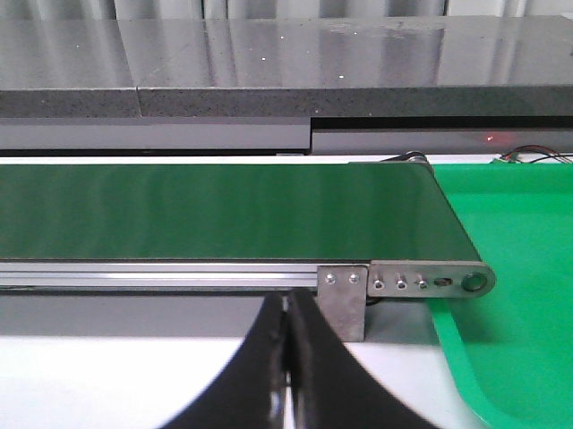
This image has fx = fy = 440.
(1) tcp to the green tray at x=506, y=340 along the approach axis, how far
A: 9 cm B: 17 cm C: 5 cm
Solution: B
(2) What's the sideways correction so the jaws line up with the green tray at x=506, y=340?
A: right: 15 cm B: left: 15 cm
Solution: A
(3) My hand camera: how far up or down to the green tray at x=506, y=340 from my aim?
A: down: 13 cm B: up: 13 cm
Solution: A
